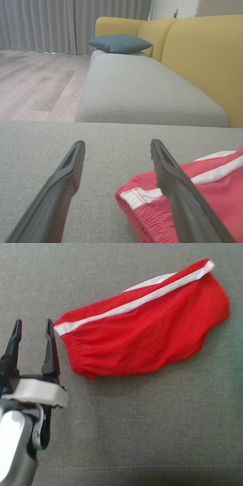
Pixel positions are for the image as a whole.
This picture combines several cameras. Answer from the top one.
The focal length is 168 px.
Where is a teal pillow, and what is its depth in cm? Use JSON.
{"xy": [119, 43], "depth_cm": 149.8}
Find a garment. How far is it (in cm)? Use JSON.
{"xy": [240, 202], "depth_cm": 18.0}
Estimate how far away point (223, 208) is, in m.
0.178
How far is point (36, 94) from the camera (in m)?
1.459
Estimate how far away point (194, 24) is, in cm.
100.2
